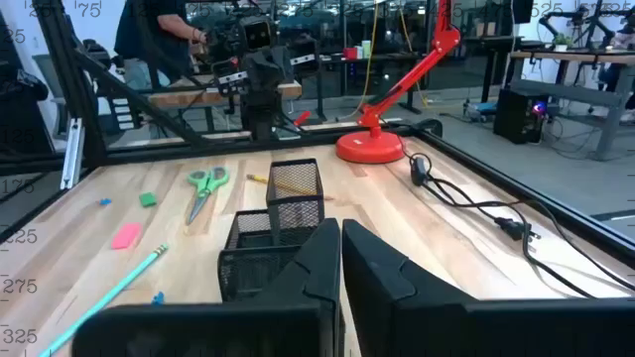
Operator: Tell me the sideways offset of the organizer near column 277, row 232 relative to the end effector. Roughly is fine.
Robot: 5cm to the left.
